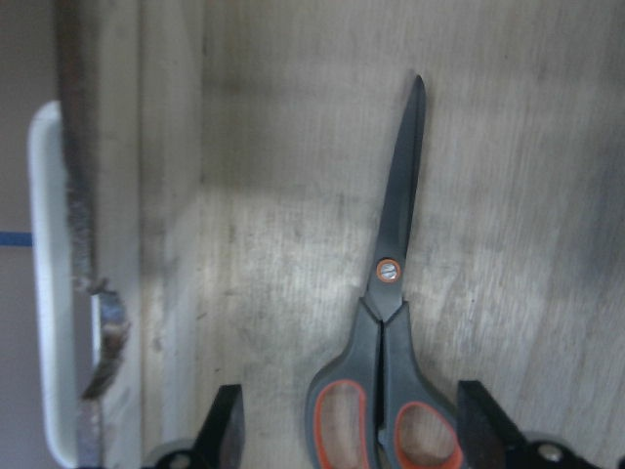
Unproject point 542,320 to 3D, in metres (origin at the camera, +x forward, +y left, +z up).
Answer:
(0.201, -0.102, -0.038)

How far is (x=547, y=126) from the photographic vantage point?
0.18m

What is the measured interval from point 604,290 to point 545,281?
0.083 ft

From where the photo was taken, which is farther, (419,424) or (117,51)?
(419,424)

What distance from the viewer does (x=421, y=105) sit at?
0.609ft

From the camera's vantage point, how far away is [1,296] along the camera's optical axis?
0.32 m

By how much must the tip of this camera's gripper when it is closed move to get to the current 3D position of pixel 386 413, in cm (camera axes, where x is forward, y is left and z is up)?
(4.8, -2.1, -2.4)

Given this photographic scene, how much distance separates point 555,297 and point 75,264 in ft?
0.63

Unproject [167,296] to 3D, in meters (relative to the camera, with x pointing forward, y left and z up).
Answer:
(0.187, 0.060, -0.025)

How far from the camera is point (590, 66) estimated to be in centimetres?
17.9

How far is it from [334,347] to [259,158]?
0.312 feet

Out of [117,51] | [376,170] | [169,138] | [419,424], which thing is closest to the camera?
[117,51]

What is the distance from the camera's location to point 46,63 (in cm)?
28.9

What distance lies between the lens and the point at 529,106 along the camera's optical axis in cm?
18.4

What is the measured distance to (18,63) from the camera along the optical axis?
28.8 centimetres

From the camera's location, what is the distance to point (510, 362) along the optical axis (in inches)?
8.15

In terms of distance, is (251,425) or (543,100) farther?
(251,425)

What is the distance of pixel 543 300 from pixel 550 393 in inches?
1.78

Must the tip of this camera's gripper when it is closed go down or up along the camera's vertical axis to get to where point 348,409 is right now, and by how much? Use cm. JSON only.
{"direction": "down", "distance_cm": 2.8}

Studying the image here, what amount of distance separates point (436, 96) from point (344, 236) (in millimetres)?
71

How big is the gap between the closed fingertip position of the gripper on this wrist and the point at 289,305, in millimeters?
65

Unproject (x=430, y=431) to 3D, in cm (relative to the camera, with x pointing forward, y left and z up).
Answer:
(21.9, -5.6, -9.4)

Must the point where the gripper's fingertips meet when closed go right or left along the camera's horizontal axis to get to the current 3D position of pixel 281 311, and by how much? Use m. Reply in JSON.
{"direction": "left", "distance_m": 0.027}

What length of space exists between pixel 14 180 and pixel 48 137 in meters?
0.16

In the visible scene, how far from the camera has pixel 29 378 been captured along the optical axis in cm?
33.4

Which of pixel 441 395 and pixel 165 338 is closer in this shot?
pixel 165 338

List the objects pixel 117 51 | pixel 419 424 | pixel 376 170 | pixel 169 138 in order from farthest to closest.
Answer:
pixel 419 424 > pixel 376 170 > pixel 169 138 > pixel 117 51
